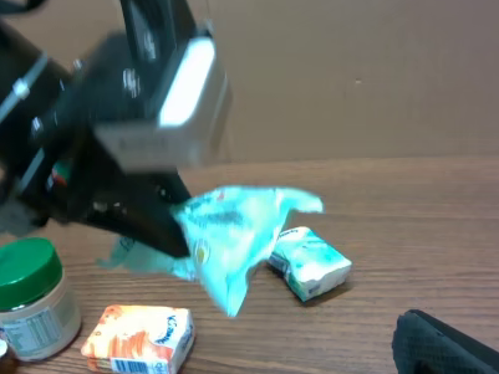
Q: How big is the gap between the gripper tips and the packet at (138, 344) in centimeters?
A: It's 23.4 cm.
